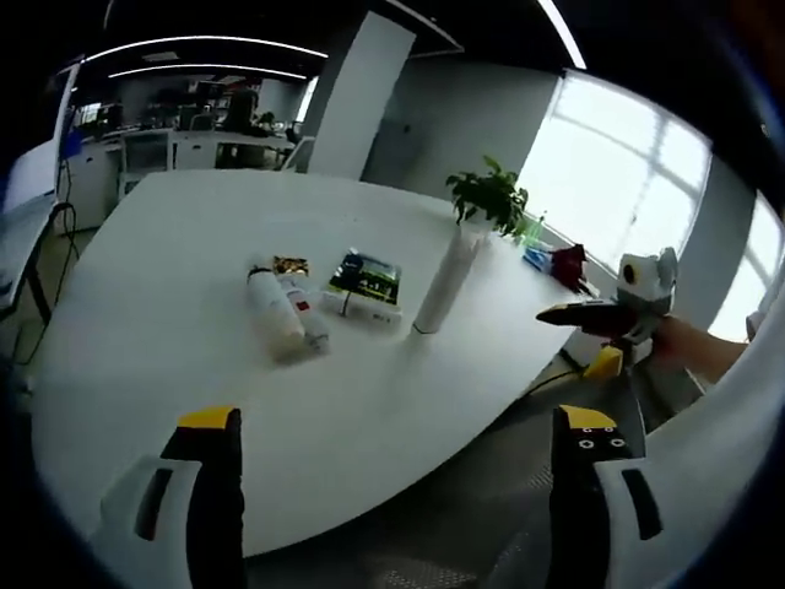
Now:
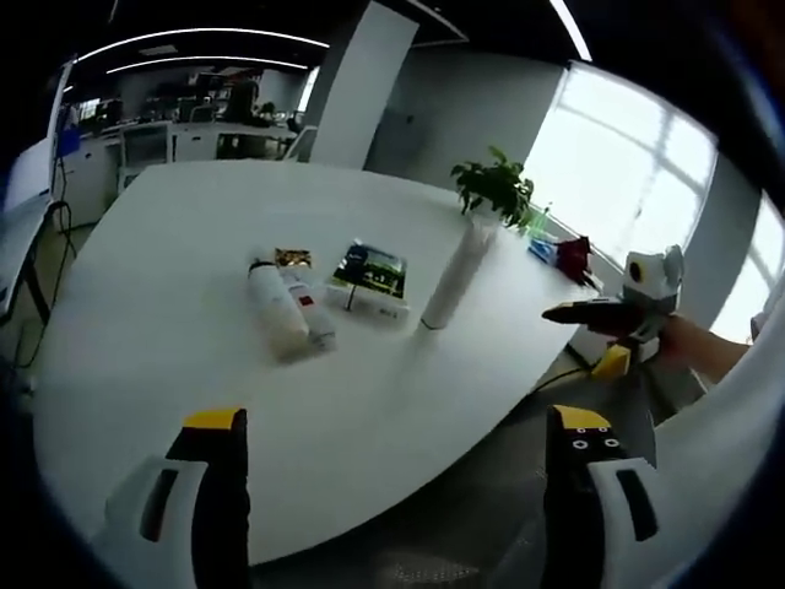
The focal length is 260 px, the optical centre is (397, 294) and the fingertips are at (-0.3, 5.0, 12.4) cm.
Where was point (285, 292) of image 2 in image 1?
[282, 296]
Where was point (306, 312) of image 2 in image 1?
[302, 315]
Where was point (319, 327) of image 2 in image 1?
[314, 329]
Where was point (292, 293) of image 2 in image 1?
[289, 298]
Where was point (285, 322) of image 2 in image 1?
[281, 325]
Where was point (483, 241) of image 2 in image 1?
[471, 247]
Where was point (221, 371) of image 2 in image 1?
[219, 372]
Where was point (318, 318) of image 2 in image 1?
[313, 321]
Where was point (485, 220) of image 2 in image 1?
[473, 226]
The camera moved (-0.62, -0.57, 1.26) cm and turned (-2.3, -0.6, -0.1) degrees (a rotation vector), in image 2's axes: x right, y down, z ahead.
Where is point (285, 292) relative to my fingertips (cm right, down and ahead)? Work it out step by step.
Same point in image 1: (282, 296)
Lens distortion: small
With the camera's turn undone = (282, 296) rotated by (2.3, 0.6, 0.1) degrees = (285, 285)
Shift in y = 285 - 292 = -7 px, too small to triangulate
Estimated depth ≈ 28.9 cm
Right of the camera ≈ -13.4 cm
Down from the camera ≈ -0.2 cm
From the fingertips = (right, down, depth) - fingertips = (-13.4, -0.2, 28.9) - (-0.3, 5.0, 12.4) = (-13.1, -5.2, 16.5) cm
Between the fingers? no
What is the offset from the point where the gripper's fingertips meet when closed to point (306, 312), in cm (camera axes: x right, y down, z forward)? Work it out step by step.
Same point in image 1: (302, 315)
Lens distortion: small
With the camera's turn undone = (302, 315) rotated by (2.3, 0.6, 0.1) degrees = (305, 304)
Shift in y = 304 - 312 = -8 px, too small to triangulate
Estimated depth ≈ 29.0 cm
Right of the camera ≈ -10.7 cm
Down from the camera ≈ 2.1 cm
From the fingertips = (right, down, depth) - fingertips = (-10.7, 2.1, 29.0) - (-0.3, 5.0, 12.4) = (-10.4, -2.9, 16.6) cm
Between the fingers? no
